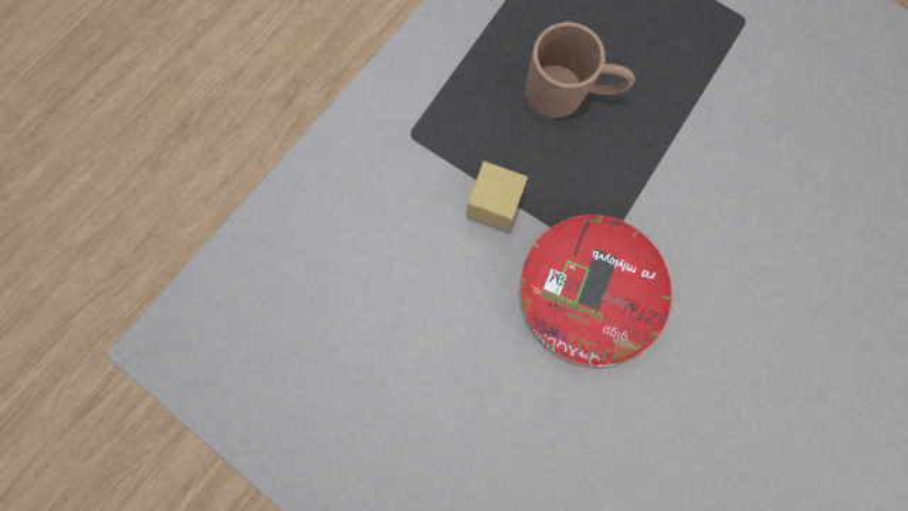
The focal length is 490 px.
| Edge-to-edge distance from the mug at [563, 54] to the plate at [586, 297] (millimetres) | 121 millimeters |
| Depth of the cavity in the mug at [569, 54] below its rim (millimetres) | 70 millimeters |
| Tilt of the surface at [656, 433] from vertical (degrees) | 90 degrees |
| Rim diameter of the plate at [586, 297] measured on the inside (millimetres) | 156 millimeters |
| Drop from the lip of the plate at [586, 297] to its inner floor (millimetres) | 18 millimeters |
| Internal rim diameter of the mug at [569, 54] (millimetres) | 65 millimeters |
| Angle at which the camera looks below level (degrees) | 80 degrees |
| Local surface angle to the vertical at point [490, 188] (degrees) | 90 degrees |
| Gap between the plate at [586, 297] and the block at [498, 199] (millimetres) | 32 millimeters |
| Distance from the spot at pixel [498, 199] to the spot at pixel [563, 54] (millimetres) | 195 millimeters |
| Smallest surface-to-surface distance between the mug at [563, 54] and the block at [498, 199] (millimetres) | 92 millimeters |
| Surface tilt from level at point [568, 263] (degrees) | 0 degrees |
